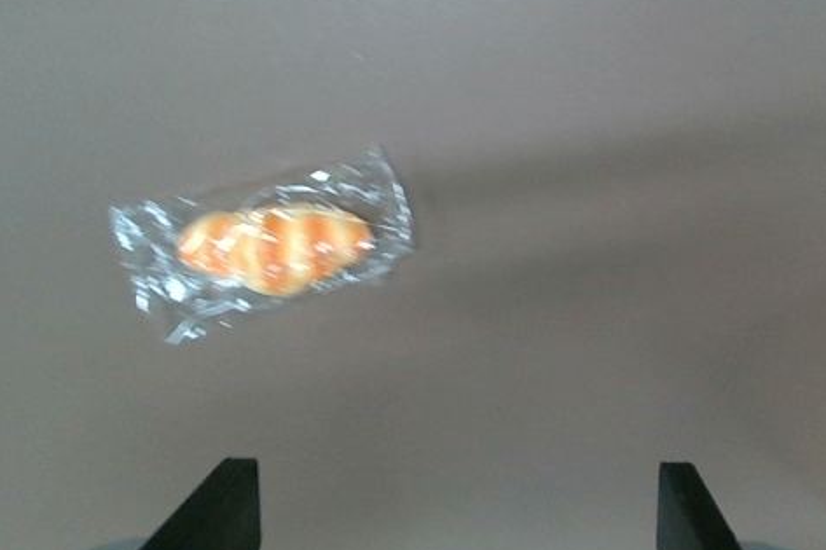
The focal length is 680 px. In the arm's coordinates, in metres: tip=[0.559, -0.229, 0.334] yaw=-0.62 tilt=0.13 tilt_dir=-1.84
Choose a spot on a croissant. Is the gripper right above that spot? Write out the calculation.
Croissant: pixel (280, 250)
Spot straight below the gripper: (462, 161)
Error right in the picture ≈ -0.123 m
Error up in the picture ≈ -0.051 m
Picture right, in the arm's axes = (cos(yaw), sin(yaw)) = (cos(-0.62), sin(-0.62)) = (0.814, -0.581)
Picture up, in the arm's axes = (-sin(yaw), cos(yaw)) = (0.581, 0.814)
Move = error right * picture right + error up * picture up = -0.123 * (0.814, -0.581) + (-0.051) * (0.581, 0.814) = (-0.130, 0.030) m
Target = tip + move = (0.559, -0.229) + (-0.130, 0.030) = (0.429, -0.199) m
Length of the move = sqrt((-0.130)^2 + 0.030^2) = 0.133 m
Lined up (within 0.02 m)? 0.133 >= 0.02, so no
